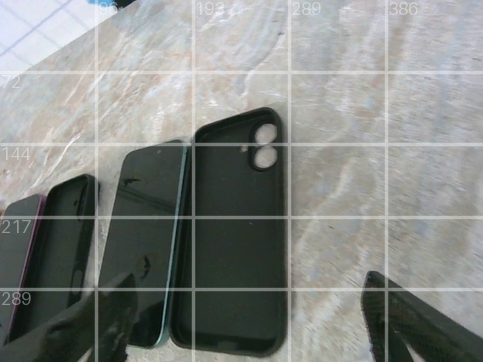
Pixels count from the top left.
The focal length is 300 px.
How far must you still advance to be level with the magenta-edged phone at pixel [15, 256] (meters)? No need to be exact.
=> 0.15
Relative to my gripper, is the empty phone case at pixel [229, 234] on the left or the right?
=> left
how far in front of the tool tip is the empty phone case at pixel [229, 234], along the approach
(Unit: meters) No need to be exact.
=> 0.08
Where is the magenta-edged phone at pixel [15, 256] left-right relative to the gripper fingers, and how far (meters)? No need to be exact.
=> left by 0.23
